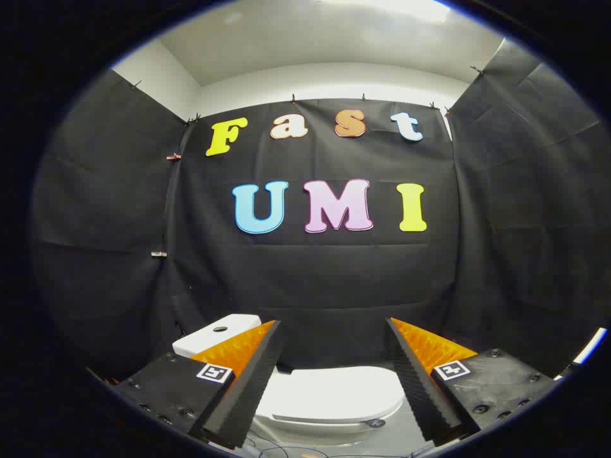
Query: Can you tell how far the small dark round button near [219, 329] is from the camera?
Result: 0.547 meters
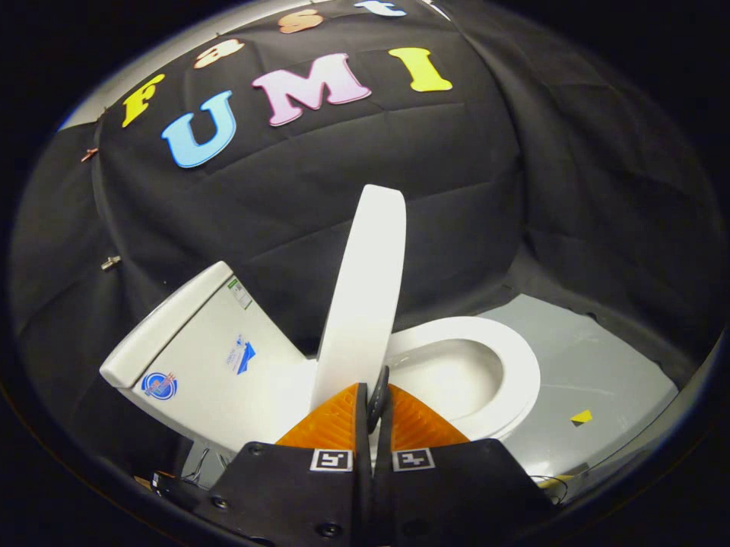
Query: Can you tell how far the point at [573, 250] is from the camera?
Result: 0.672 meters
